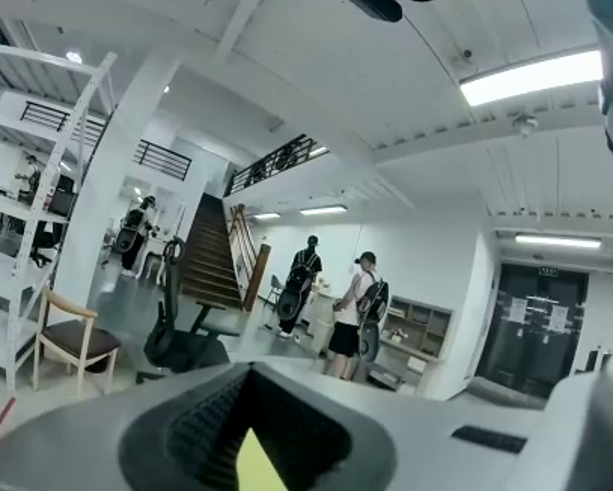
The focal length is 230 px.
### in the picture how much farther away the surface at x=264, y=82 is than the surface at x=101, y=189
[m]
It's 0.72 meters farther away.

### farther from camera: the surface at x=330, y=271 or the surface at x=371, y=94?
The surface at x=330, y=271 is the more distant one.

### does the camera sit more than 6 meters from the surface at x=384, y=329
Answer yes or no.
No.

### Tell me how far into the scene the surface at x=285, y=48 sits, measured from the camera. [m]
The depth is 1.54 meters.

